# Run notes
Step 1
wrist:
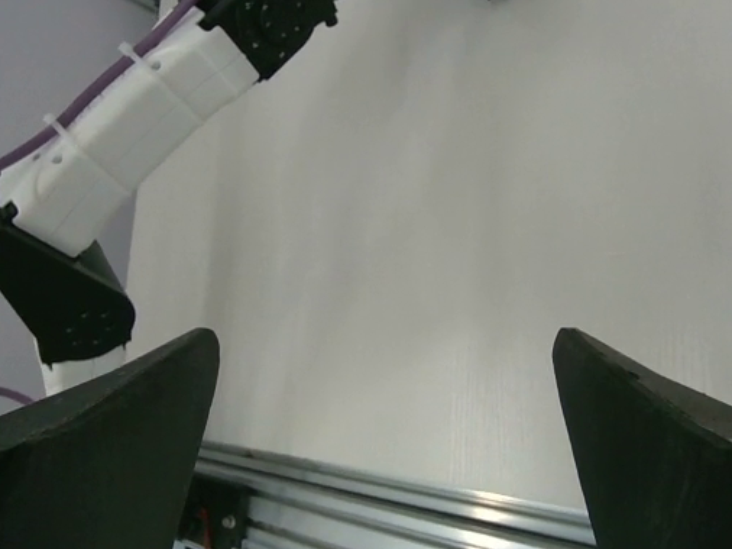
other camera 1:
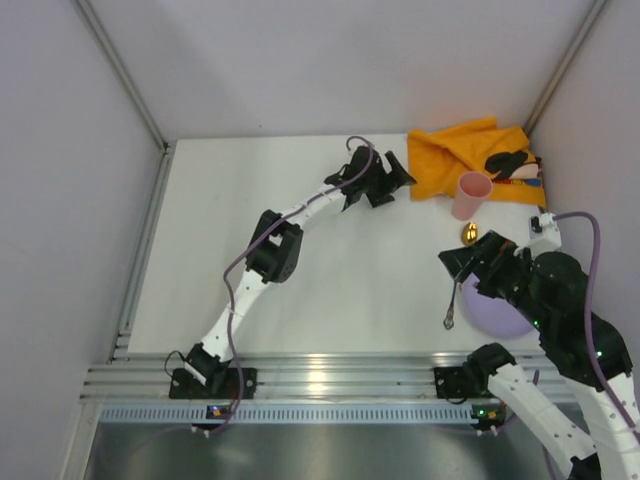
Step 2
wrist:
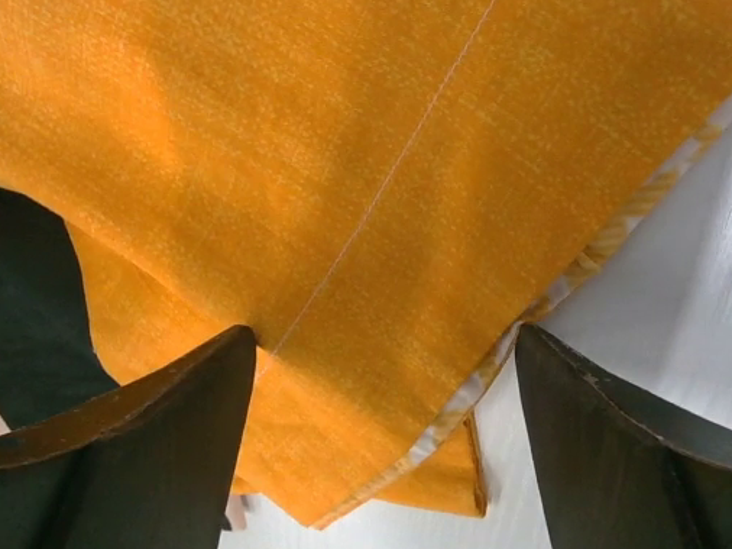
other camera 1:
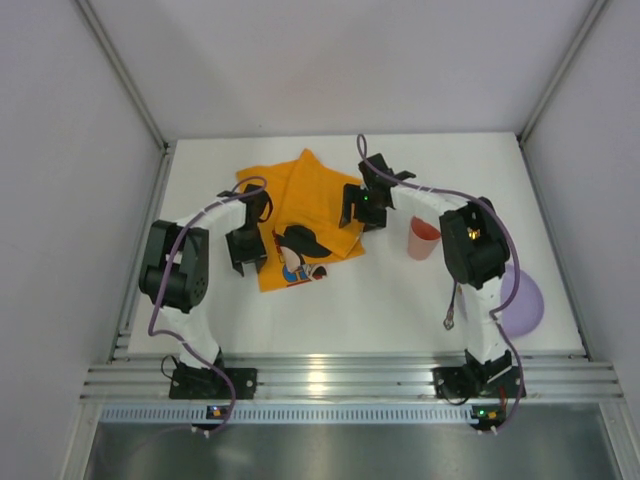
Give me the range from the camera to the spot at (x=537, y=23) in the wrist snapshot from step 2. That's 10.8 cm.
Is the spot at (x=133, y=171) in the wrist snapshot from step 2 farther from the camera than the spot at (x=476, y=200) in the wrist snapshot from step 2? Yes.
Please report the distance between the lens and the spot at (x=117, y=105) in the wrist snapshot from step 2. 15.1 cm.
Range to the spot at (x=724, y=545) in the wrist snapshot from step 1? Looks like 7.2 cm.
